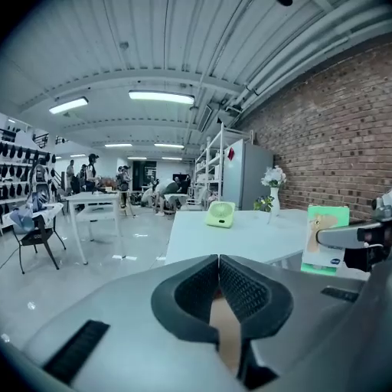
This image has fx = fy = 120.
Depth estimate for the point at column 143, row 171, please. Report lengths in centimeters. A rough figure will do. 439 cm
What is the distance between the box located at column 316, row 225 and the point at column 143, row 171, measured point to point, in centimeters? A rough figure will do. 492 cm
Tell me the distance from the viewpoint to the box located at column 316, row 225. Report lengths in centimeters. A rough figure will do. 13 cm
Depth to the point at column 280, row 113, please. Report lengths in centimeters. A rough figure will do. 117 cm
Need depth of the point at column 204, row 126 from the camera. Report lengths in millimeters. 2909 mm
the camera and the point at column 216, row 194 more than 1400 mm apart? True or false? true
